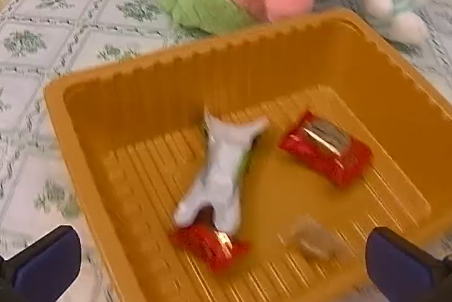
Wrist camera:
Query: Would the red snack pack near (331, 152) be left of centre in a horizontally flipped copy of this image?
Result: yes
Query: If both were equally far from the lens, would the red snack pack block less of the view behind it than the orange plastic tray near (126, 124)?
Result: yes
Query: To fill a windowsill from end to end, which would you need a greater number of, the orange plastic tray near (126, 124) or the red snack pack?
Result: the red snack pack
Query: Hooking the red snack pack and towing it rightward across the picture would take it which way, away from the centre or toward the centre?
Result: away from the centre
